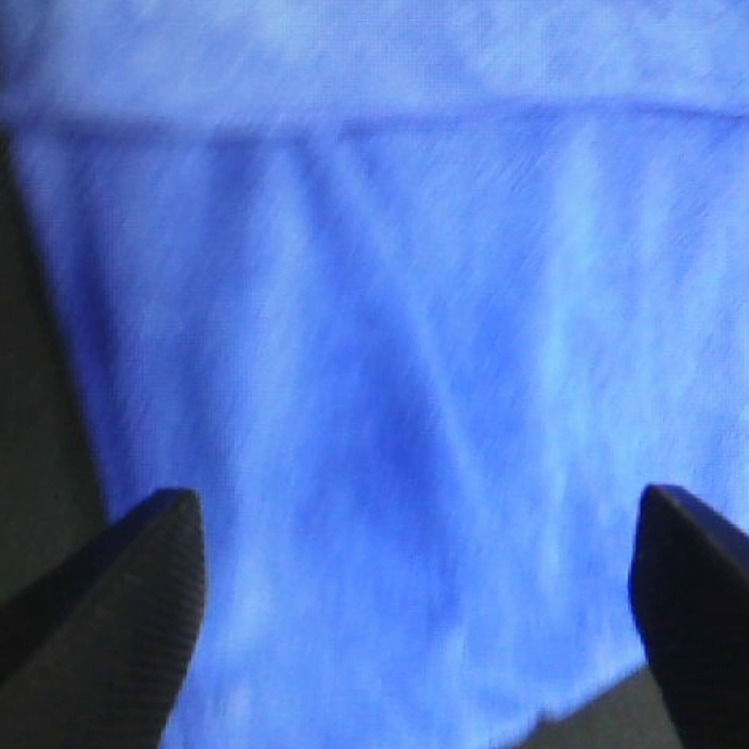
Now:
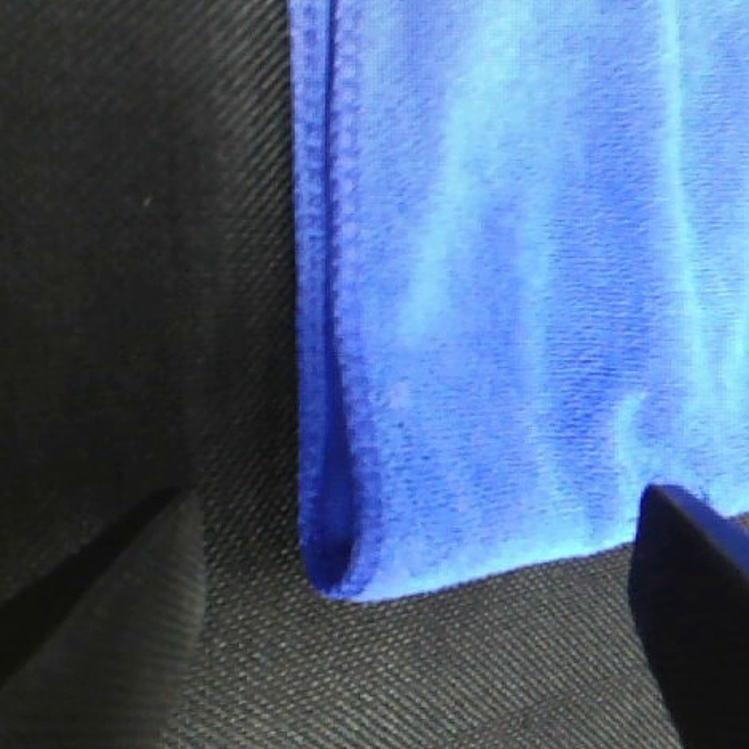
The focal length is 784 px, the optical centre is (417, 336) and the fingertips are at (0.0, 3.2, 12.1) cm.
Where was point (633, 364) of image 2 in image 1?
[451, 604]
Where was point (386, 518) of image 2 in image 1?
out of view
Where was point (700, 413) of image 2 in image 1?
[524, 629]
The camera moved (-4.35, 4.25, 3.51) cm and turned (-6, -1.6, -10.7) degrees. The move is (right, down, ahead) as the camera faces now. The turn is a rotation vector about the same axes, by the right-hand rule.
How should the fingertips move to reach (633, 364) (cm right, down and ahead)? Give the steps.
Match in image 1: (451, 604)
Lens distortion: small
With the camera's turn undone = (451, 604) rotated by (6, 1.6, 10.7) degrees = (430, 519)
Parallax in x = 430 − 633 = -203 px
Pixels from centre = 430 − 417 = 13 px
Depth = (focal length × move right − pixels from centre × move ahead) / parallax = (784 × (-4.35) − 13 × 3.51) / (-203) = (-3410.4 − 45.63) / (-203) = -3456.03 / (-203) = 17.0 cm
Right of the camera = (x − centre x) × depth / focal length = (633 − 417) × 17.0 / 784 = 4.7 cm
Down from the camera = (y − centre y) × depth / focal length = (364 − 336) × 17.0 / 784 = 0.6 cm
Offset = (right, down, depth) − fingertips = (4.7, 0.6, 17.0) − (0.0, 3.2, 12.1) = (4.7, -2.6, 4.9) cm
Between the fingers? no
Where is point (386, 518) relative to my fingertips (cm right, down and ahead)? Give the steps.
Match in image 1: out of view, so can't triangulate
Depth by eye ≈ 14.2 cm
Right of the camera = (x − centre x) × depth / focal length = (386 − 417) × 14.2 / 784 = -0.6 cm
Down from the camera = (y − centre y) × depth / focal length = (518 − 336) × 14.2 / 784 = 3.3 cm
Offset = (right, down, depth) − fingertips = (-0.6, 3.3, 14.2) − (0.0, 3.2, 12.1) = (-0.6, 0.1, 2.1) cm
Between the fingers? no
